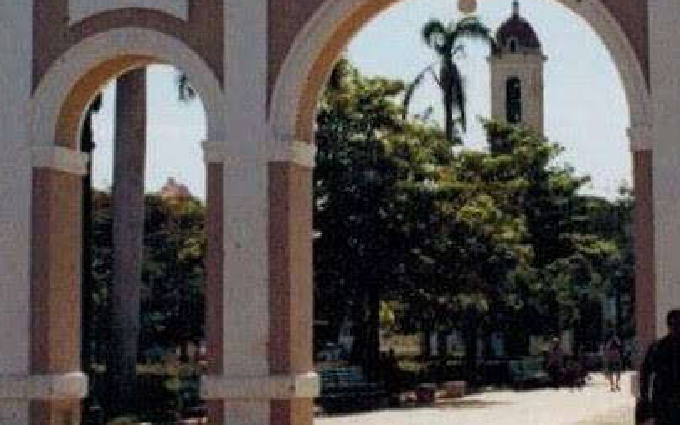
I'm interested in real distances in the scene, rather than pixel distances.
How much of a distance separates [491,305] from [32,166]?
33347mm

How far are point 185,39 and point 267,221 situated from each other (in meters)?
1.97

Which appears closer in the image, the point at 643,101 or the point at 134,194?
the point at 643,101

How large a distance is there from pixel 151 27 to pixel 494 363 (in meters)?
36.9

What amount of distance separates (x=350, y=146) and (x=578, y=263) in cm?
2669

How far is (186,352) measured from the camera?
5877cm

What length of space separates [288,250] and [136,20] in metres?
2.73

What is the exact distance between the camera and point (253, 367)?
17680mm

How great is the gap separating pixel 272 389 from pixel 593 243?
154 feet

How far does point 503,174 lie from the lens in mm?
52722

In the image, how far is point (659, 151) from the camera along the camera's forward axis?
16987 millimetres

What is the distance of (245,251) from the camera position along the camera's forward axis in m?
17.8

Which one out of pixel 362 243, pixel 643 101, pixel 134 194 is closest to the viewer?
pixel 643 101

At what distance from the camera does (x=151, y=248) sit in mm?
53883

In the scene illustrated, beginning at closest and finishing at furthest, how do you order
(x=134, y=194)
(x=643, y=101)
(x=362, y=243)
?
(x=643, y=101)
(x=134, y=194)
(x=362, y=243)

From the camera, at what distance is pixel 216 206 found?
18.0m

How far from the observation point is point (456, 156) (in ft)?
161

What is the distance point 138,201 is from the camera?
96.1ft

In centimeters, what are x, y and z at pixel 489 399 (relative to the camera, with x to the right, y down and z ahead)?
(355, 440, 4404)

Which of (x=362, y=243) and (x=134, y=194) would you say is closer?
(x=134, y=194)

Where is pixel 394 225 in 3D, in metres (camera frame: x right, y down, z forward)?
(1.15, 0.26, 39.12)

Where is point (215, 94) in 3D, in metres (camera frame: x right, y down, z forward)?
(-1.21, -1.14, 17.98)
